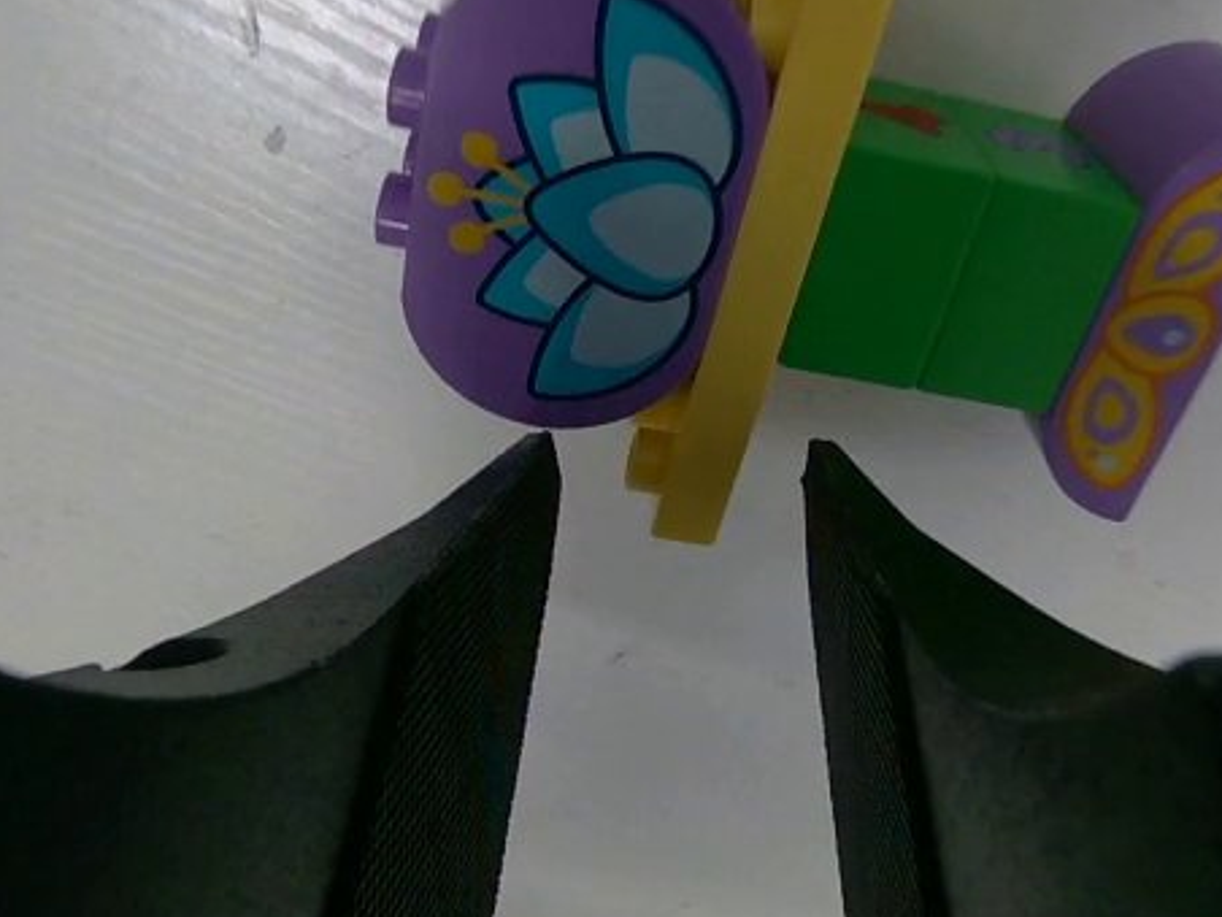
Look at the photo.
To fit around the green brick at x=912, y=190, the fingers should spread 18 mm.
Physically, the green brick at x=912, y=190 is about 35 mm in length.
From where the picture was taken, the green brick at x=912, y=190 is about 127 mm away.
